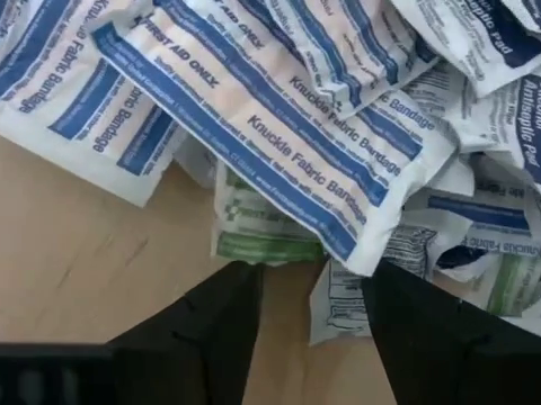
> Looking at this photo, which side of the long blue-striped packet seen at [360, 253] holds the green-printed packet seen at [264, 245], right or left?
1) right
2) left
2
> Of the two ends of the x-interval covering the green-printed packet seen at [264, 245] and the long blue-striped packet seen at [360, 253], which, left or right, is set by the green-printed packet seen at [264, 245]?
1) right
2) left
2
